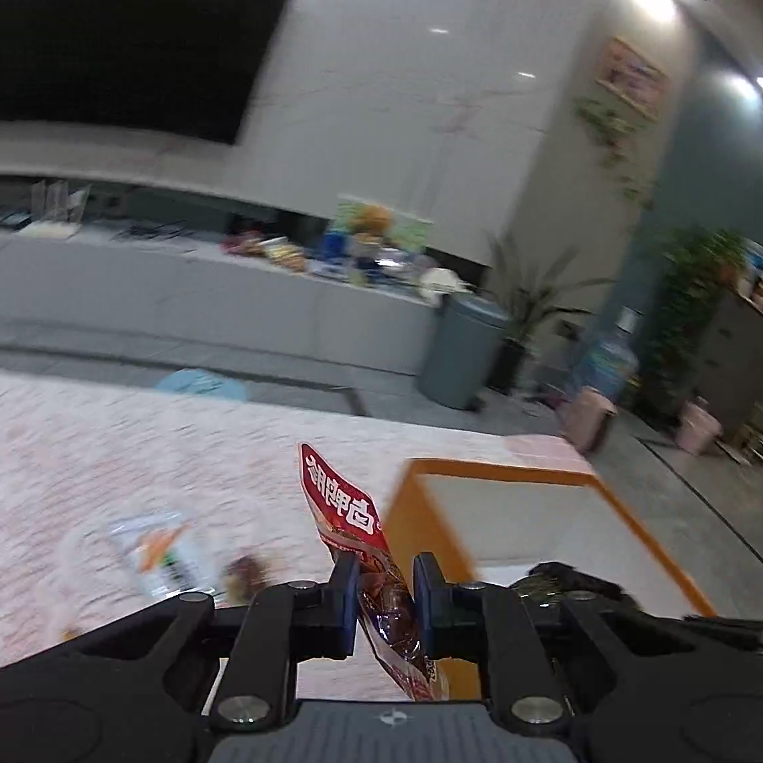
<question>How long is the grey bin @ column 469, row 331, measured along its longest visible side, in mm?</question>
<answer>421 millimeters.</answer>
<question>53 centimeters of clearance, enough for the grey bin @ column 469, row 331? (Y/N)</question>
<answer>Y.</answer>
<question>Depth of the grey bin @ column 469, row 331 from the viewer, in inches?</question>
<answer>67.4 inches.</answer>
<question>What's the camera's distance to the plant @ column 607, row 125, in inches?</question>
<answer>71.2 inches.</answer>
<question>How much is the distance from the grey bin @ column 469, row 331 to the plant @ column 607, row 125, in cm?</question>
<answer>128.7 centimeters.</answer>
